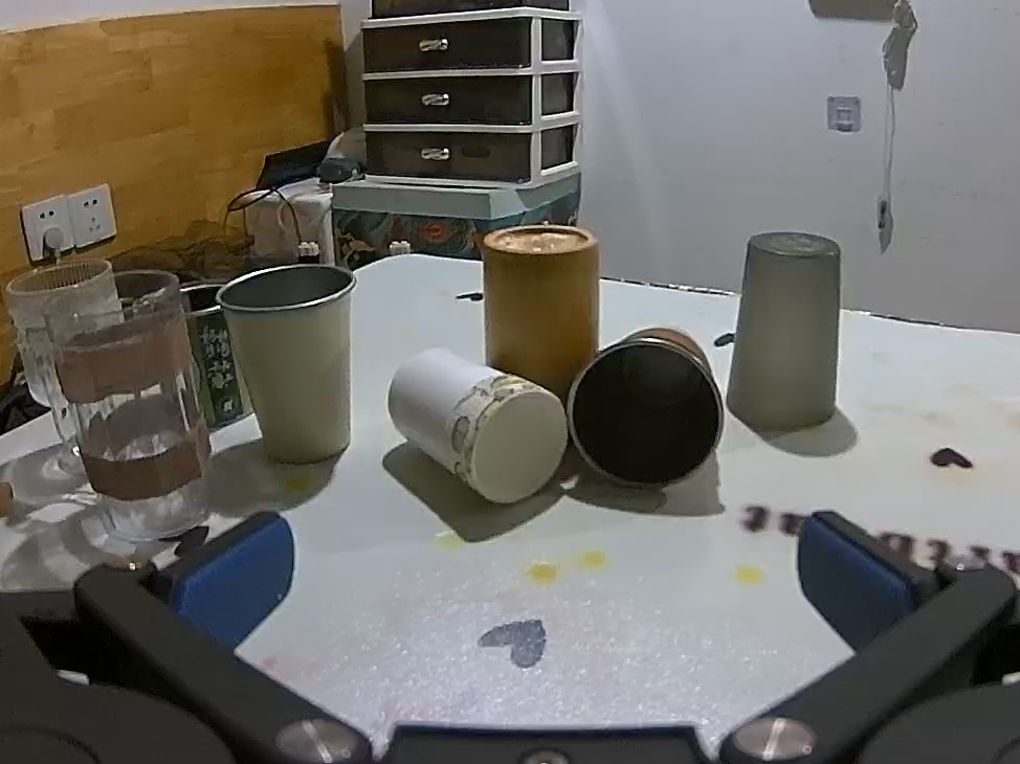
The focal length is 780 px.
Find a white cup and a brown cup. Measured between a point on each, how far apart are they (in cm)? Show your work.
White cup: pixel (491, 428), depth ≈ 39.0 cm
Brown cup: pixel (537, 272), depth ≈ 44.1 cm
Gap in the image plane ≈ 8.5 cm
Depth gap = 44.1 − 39.0 = 5.1 cm
Distance = √(gap in the image plane² + depth gap²) = √(8.5² + 5.1²) = 9.9 cm
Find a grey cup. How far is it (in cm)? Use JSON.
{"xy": [782, 385], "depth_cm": 47.6}
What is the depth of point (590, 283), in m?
0.453
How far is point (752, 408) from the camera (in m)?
0.488
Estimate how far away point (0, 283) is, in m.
0.946
